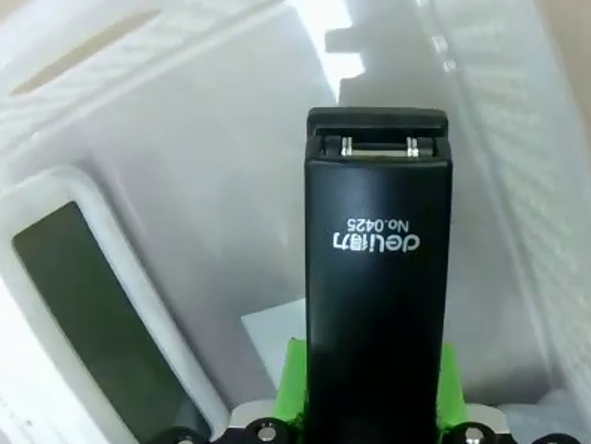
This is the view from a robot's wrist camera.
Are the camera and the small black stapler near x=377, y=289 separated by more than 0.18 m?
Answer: No
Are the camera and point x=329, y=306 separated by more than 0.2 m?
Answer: No
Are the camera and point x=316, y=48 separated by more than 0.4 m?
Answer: No
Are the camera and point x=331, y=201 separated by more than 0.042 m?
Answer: Yes
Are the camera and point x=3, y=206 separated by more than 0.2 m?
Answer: No
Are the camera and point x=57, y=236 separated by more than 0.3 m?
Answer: No
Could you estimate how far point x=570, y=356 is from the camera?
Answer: 0.21 m
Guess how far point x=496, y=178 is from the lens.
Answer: 0.19 m
